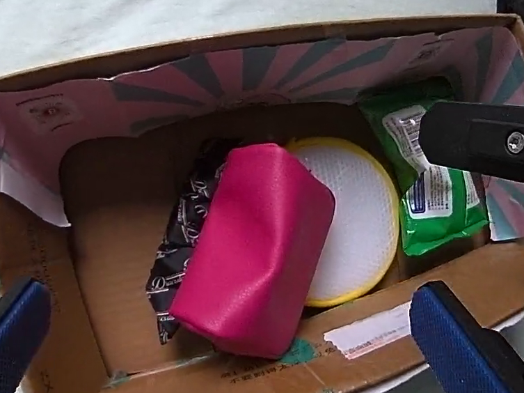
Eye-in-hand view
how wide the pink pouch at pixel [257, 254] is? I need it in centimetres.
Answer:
6.4
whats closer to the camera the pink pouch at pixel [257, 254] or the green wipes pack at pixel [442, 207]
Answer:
pink pouch
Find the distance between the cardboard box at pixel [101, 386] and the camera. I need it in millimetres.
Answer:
225
